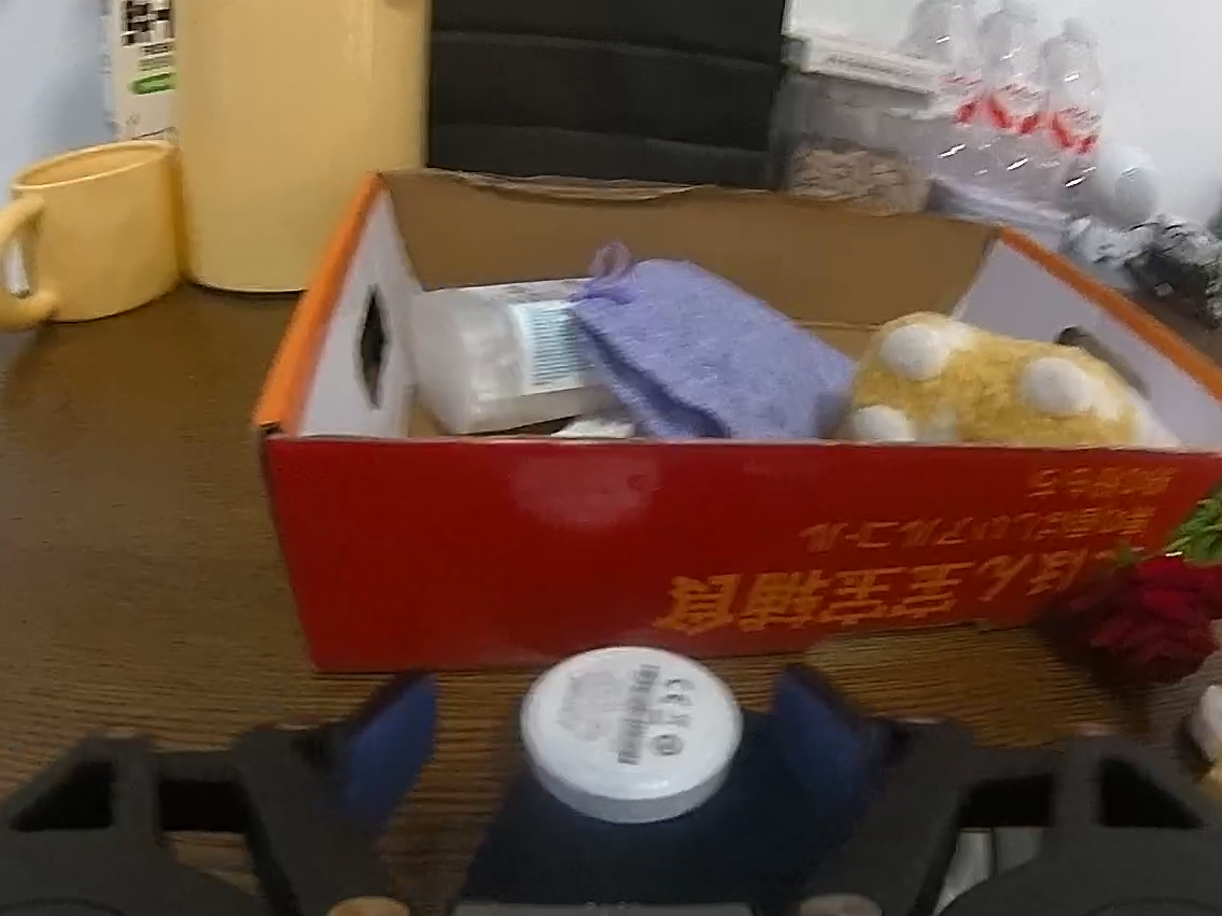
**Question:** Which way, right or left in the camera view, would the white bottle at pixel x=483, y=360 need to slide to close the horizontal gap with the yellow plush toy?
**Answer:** right

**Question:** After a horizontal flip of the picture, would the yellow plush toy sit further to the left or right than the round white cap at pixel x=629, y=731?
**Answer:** left

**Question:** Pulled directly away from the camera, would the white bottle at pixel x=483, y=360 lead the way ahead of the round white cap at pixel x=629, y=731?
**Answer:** yes

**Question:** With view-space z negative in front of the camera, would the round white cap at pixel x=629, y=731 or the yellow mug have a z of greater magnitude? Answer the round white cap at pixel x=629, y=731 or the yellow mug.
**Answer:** the yellow mug

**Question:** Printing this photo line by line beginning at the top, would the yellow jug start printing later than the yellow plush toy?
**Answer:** no

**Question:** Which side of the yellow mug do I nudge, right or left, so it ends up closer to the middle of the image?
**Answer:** left

